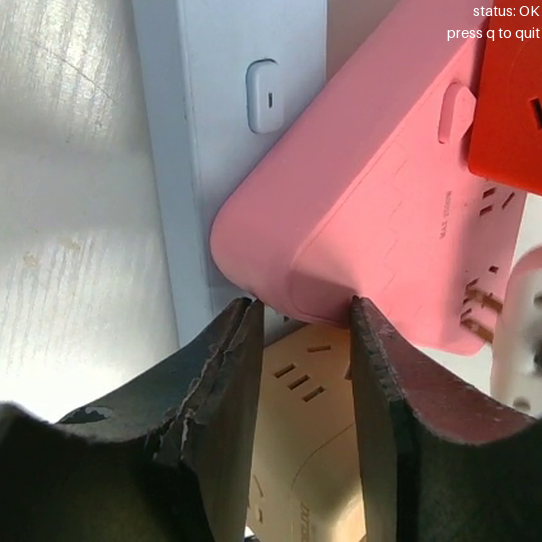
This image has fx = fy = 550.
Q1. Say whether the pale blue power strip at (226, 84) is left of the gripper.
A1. yes

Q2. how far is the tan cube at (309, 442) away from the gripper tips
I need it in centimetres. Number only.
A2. 3.5

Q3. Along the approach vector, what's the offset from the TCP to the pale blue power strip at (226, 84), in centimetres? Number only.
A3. 3.0

